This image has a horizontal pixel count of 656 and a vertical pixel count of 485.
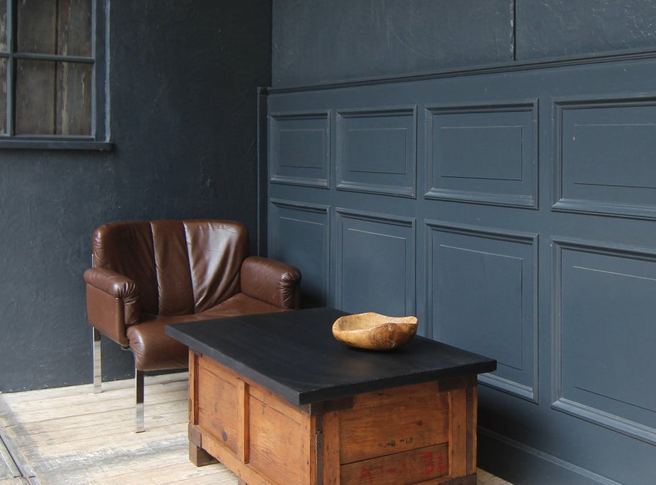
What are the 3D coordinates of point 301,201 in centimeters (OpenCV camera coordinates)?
(-14, -22, 459)

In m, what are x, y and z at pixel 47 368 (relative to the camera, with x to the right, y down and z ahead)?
(-1.43, 0.64, 4.42)

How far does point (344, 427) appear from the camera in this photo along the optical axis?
2578 millimetres

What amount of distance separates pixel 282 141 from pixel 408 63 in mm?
1190

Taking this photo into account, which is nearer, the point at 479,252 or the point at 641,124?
the point at 641,124

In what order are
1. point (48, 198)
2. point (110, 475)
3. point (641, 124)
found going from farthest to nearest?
point (48, 198) → point (110, 475) → point (641, 124)

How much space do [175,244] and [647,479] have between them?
8.48 ft

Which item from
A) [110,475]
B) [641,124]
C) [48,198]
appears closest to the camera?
[641,124]

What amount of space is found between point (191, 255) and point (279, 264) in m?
0.51

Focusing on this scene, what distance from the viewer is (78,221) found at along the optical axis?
4.45 meters

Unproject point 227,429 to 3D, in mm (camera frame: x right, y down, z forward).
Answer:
(-357, 665, 3064)

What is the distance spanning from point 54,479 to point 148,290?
124 centimetres

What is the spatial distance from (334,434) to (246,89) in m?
2.79

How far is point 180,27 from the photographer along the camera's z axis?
4.66m

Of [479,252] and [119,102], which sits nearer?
[479,252]

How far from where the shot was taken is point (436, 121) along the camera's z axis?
3.52m

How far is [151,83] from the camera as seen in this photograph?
4606 mm

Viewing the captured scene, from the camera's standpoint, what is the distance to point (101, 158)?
14.8 ft

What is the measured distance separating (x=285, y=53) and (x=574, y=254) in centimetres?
248

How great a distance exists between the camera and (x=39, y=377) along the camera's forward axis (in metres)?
4.40

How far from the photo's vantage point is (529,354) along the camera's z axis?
310 cm

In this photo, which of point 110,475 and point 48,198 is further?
point 48,198

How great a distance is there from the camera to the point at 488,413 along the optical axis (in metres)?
3.32
